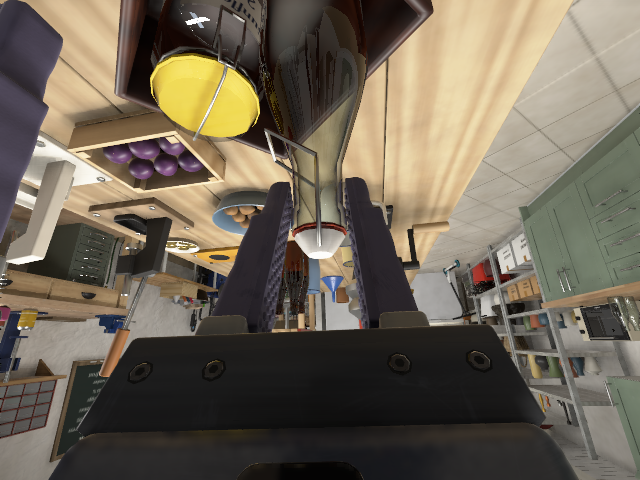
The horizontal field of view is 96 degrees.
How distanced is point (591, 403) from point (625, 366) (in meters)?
0.416

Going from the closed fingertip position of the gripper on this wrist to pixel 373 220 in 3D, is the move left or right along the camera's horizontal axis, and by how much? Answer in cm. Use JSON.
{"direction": "right", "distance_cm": 2.3}

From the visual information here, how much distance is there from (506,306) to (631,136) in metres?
2.455

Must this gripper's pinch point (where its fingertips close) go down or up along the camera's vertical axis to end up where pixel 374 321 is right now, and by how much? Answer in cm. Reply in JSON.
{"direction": "down", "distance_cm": 4.9}

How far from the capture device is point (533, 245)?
8.088 feet

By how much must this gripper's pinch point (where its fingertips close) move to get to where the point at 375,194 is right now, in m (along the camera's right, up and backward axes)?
(0.128, 0.077, -0.490)

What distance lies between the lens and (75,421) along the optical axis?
2302 mm

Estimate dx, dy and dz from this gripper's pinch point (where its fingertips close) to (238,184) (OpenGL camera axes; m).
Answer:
(-0.168, 0.088, -0.430)

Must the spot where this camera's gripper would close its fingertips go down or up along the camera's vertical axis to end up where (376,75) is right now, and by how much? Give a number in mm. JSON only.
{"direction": "up", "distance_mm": 180}

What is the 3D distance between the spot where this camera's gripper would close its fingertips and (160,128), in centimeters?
32.5

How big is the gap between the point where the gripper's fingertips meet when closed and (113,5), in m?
0.304

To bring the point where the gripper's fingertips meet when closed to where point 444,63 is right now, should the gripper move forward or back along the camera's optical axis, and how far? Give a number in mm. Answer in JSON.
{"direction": "forward", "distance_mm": 183}

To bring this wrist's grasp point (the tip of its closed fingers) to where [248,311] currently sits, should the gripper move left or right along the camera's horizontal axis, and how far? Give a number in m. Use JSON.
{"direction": "left", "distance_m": 0.020}

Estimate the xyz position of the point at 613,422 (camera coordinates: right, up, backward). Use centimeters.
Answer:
(258.9, -161.0, -253.3)

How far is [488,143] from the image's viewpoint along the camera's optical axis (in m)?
0.496

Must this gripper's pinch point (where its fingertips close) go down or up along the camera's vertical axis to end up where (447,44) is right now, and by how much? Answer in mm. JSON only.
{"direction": "up", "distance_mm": 195}

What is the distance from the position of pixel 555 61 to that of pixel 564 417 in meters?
3.725

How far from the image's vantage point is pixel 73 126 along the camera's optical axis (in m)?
0.427

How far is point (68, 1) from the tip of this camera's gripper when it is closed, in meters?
0.330

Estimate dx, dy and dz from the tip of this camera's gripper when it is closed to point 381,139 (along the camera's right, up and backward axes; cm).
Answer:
(10.3, 14.0, -31.1)
